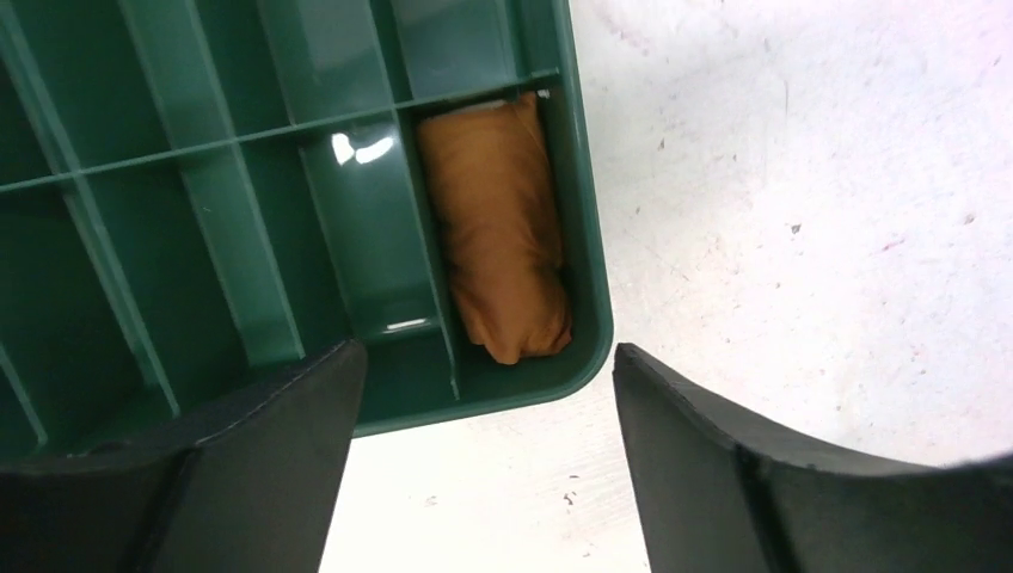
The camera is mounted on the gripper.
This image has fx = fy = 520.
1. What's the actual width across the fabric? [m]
0.049
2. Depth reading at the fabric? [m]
0.206
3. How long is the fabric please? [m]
0.100
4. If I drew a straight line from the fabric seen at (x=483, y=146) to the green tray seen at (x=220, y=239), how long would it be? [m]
0.150
